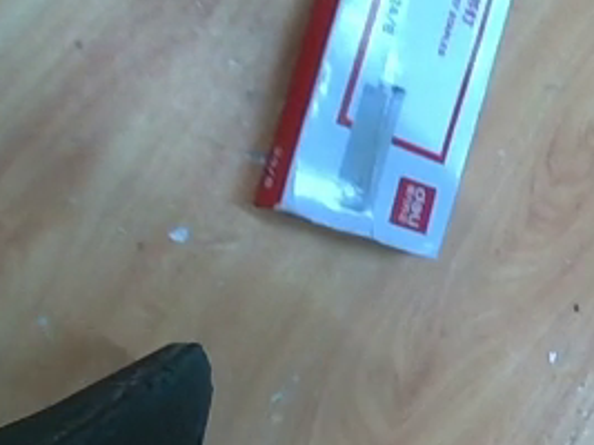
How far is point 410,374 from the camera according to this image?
0.198 meters

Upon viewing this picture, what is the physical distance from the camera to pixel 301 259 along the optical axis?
0.601ft

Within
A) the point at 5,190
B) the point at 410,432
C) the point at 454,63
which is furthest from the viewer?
the point at 410,432

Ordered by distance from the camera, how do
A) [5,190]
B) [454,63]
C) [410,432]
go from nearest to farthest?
1. [5,190]
2. [454,63]
3. [410,432]

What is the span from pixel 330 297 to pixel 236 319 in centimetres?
2.1

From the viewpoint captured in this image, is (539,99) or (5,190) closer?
(5,190)

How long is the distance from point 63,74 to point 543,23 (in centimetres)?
11.1

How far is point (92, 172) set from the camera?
164mm

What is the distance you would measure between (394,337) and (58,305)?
7.2 centimetres

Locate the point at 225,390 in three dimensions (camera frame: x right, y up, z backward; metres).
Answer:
(-0.014, -0.034, -0.179)

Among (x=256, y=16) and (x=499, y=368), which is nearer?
(x=256, y=16)

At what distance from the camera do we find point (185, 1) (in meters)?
0.168

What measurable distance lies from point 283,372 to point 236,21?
7.1 cm

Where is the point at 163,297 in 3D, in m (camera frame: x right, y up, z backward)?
(-0.025, -0.014, -0.171)

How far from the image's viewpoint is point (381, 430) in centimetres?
19.5

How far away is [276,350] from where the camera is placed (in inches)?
7.18

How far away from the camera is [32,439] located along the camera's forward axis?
0.346ft

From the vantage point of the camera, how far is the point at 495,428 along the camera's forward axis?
0.210 m

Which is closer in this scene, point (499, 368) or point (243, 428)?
point (243, 428)

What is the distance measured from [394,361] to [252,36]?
0.251ft

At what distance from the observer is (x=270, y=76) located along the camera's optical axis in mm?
177

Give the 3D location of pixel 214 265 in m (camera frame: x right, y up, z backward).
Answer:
(-0.015, -0.009, -0.175)

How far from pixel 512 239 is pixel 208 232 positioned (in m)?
0.076
